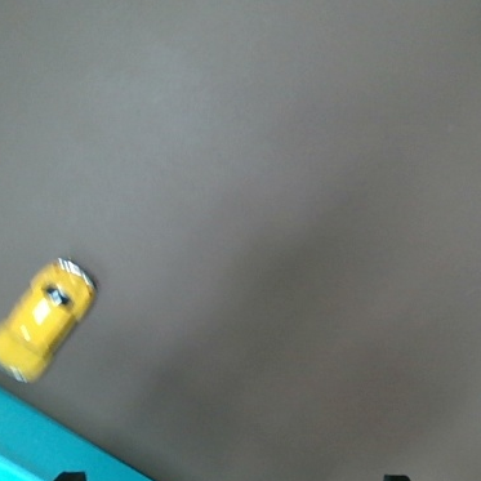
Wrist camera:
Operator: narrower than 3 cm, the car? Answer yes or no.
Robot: no
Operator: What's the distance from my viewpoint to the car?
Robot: ~35.7 cm
